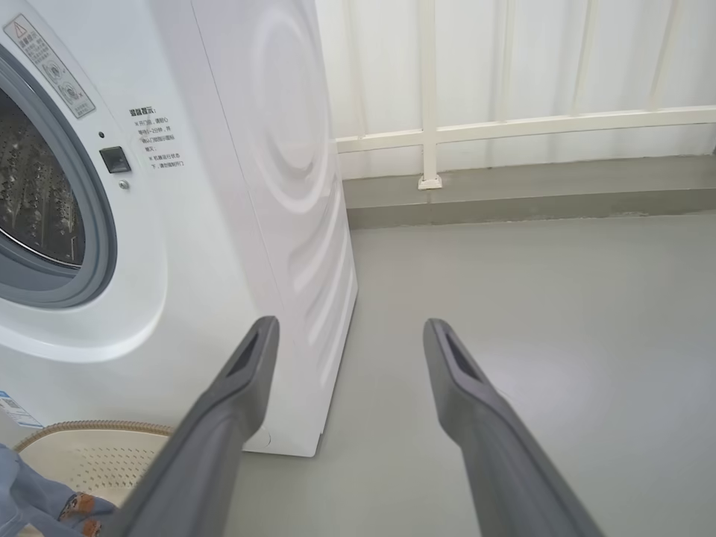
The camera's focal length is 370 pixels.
Estimate the real-world distance between the white railed wall located at (x=533, y=119) and the spot at (x=198, y=323). Use m. Leave out the unit. 0.952
Quick sanity check: the spot at (x=179, y=391) more than 0.3 meters out from the camera? (yes/no) Yes.
Depth comparison between the spot at (x=52, y=67) and the white railed wall located at (x=533, y=119): which is farther? white railed wall located at (x=533, y=119)
Of the spot at (x=623, y=496) and the spot at (x=356, y=402), which has the smaller depth? spot at (x=623, y=496)
Report the depth value at the spot at (x=330, y=369). Use m. Leave out the unit. 0.579
How far is the spot at (x=198, y=323) from me, looking through this camera, in m? Leave out the unit. 0.369
Determine the distance from the spot at (x=385, y=409) to the spot at (x=623, y=496). Use m. Leave out the unit. 0.306
Length of the straight line joining the spot at (x=330, y=369) and the spot at (x=356, y=402), in m? Leave out the unit. 0.068
